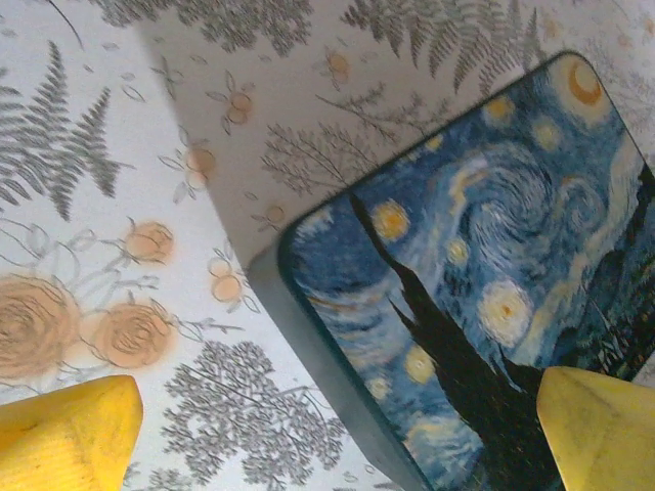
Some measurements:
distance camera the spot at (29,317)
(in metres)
0.155
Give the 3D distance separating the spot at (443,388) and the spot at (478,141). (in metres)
0.090
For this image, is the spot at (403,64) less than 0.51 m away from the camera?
Yes.
